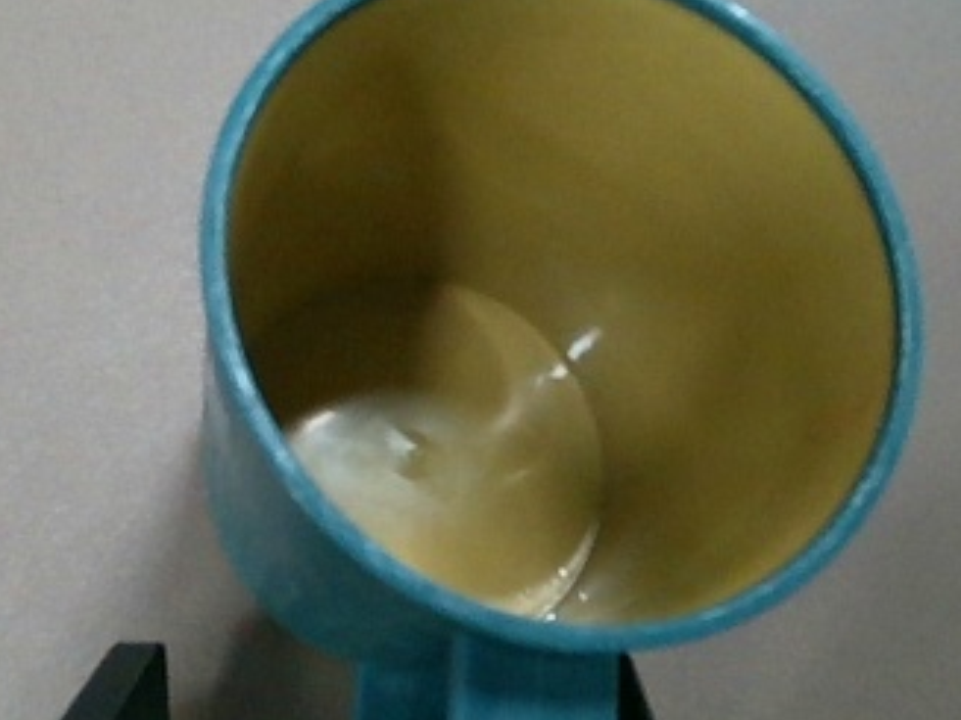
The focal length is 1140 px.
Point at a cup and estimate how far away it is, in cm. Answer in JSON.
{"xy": [553, 304], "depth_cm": 19.1}
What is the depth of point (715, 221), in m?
0.155
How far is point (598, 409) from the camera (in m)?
0.196
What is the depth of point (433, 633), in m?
0.115
